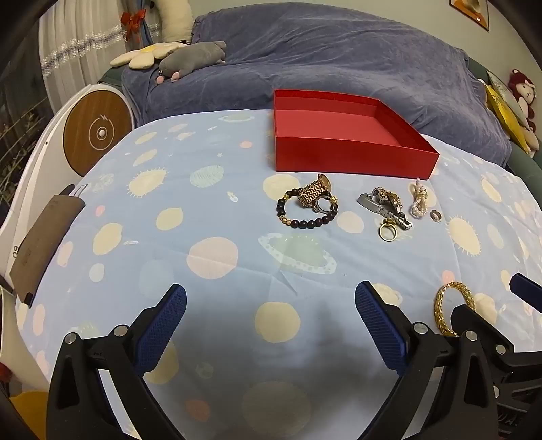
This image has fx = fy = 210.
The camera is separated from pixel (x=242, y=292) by 16.5 centimeters.
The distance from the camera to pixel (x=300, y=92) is 36.8 centimeters.
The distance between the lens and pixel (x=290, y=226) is 20.7 centimeters.
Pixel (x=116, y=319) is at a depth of 14.1 centimeters.
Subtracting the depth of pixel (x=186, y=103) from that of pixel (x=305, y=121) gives -45.3 centimeters.
